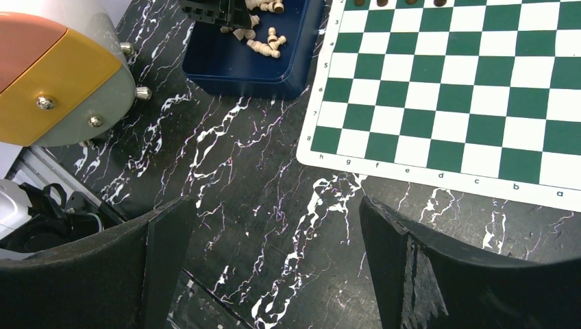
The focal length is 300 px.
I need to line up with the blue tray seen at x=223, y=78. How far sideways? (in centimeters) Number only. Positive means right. -8.6
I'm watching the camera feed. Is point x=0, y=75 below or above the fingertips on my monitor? above
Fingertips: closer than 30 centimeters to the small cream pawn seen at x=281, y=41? no
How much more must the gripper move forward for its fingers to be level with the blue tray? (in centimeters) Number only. 29.0
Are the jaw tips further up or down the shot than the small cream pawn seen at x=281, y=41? down
